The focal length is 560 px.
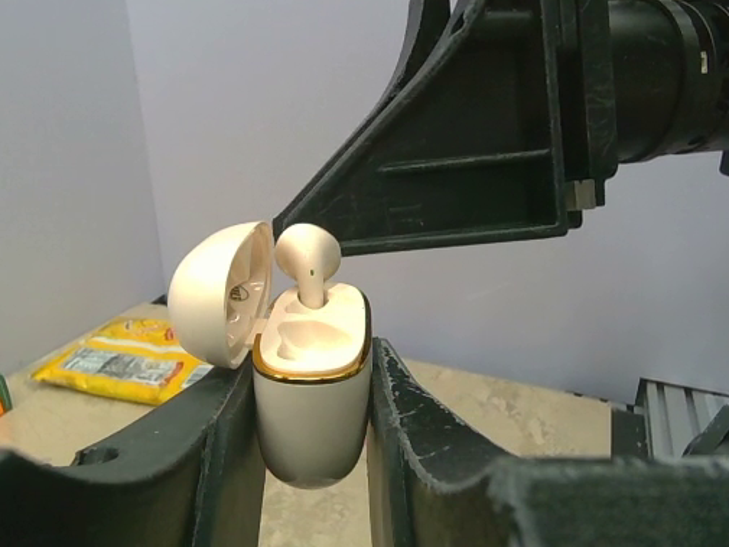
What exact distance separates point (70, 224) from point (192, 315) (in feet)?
2.49

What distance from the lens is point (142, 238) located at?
34.83 inches

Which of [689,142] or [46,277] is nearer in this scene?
[689,142]

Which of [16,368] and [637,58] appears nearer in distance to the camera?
[637,58]

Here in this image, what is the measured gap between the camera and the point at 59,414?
623mm

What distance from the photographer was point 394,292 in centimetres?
77.7

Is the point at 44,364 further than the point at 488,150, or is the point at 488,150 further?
the point at 44,364

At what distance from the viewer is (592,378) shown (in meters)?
0.71

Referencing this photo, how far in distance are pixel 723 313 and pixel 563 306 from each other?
0.551 ft

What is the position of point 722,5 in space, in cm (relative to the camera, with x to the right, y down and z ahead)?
(12.3, -9.2, 19.3)

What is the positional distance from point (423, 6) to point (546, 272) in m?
0.53

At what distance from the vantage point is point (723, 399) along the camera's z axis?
65.7 centimetres

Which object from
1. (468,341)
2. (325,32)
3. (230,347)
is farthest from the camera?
(468,341)

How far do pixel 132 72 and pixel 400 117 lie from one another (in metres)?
0.79

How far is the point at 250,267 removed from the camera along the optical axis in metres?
0.12

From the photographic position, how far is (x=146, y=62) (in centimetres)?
81.0

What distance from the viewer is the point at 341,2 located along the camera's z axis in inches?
26.34

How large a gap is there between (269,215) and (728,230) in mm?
568

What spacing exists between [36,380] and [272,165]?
408 millimetres

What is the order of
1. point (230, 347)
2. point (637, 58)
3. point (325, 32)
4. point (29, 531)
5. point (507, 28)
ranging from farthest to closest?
1. point (325, 32)
2. point (637, 58)
3. point (507, 28)
4. point (230, 347)
5. point (29, 531)

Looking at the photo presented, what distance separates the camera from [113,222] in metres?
0.83

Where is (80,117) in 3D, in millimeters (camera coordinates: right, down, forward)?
(-386, -212, 745)

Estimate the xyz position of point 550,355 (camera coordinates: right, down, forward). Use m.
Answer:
(0.236, 0.104, 0.720)
